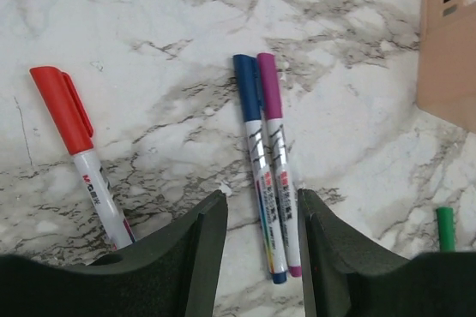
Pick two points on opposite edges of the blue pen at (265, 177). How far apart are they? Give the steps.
True size ≈ 13.9 cm
Opposite edges: (244, 55), (283, 282)
Size in pixels = sqrt((283 - 244)^2 + (282 - 55)^2) = 230 px
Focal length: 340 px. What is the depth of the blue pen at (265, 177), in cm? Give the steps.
Depth = focal length * true size / size in pixels = 340 * 13.9 / 230 = 20.5 cm
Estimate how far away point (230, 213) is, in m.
0.20
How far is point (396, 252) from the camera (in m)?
0.27
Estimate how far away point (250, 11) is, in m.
0.22
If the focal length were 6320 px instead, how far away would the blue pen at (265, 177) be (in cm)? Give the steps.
Depth = focal length * true size / size in pixels = 6320 * 13.9 / 230 = 381.9 cm
